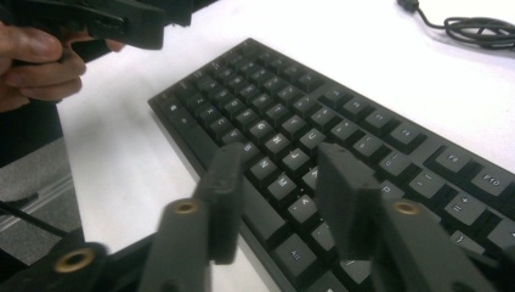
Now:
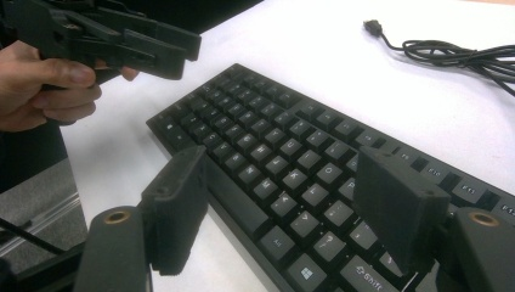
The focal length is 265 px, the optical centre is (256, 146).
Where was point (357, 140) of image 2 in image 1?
[393, 135]
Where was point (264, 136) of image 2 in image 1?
[280, 124]
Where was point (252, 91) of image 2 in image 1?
[267, 71]
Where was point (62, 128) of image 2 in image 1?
[58, 105]
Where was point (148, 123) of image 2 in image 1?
[150, 103]
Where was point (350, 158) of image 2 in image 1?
[384, 157]
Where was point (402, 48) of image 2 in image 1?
[443, 26]
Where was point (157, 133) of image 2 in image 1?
[159, 114]
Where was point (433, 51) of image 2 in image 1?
[481, 31]
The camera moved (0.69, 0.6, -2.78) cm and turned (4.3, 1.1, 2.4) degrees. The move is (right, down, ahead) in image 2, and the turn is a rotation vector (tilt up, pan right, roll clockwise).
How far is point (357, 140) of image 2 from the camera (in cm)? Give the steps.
In image 1: (393, 135)
Lens distortion: small
Corrected for the turn = (393, 135) rotated by (-4.3, -1.1, -2.4) degrees = (386, 149)
Shift in x = 386 - 357 = 29 px
Pixels from centre = 386 - 256 = 130 px
Depth = (focal length * move right - pixels from centre * move ahead) / shift = (265 * 0.69 - 130 * (-2.78)) / 29 = (182.85 - (-361.4)) / 29 = 544.25 / 29 = 18.8 cm
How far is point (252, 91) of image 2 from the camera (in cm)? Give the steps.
In image 1: (267, 71)
Lens distortion: small
Corrected for the turn = (267, 71) rotated by (-4.3, -1.1, -2.4) degrees = (259, 92)
Shift in x = 259 - 252 = 7 px, too small to triangulate
Depth: about 26.1 cm
